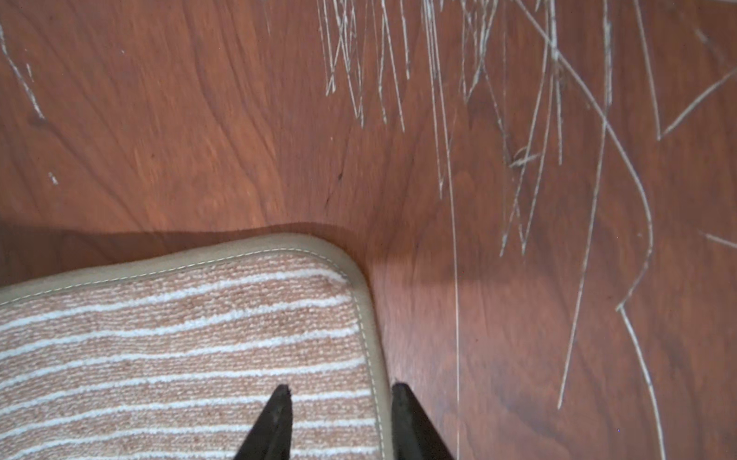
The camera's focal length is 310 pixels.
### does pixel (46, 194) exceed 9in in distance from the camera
No

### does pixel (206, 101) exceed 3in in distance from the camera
Yes

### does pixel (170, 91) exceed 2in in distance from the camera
Yes

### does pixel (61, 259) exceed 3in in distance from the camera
Yes

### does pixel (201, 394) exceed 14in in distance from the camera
No

